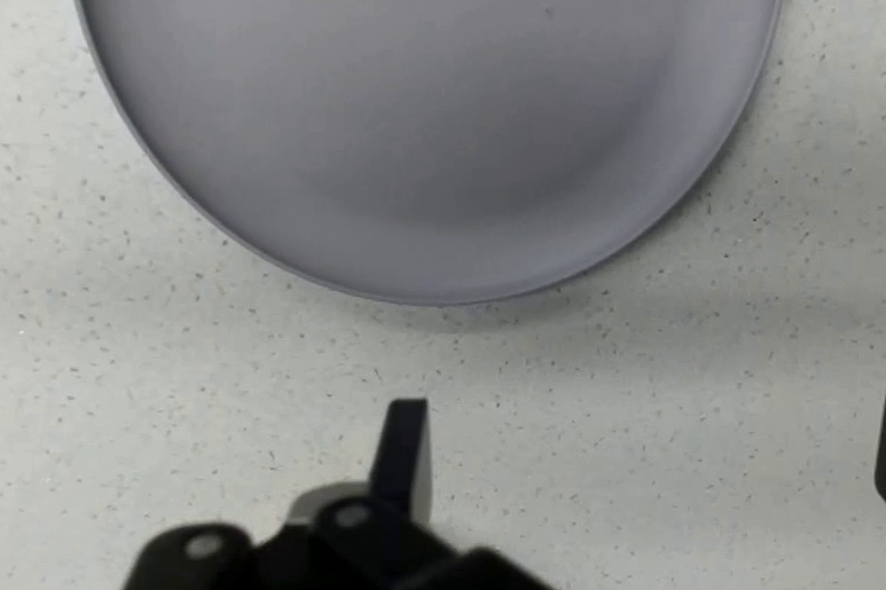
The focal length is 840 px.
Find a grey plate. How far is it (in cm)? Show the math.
Position in the image: (440, 103)
Opposite edges: (123, 118), (739, 118)
Apparent span = 739 - 123 = 616 px
Actual span ~ 24.8 cm
Depth = focal length * actual span / apparent span = 840 * 24.8 / 616 = 33.8 cm
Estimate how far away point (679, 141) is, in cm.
36.0
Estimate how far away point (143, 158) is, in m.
0.34
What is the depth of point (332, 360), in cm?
39.9
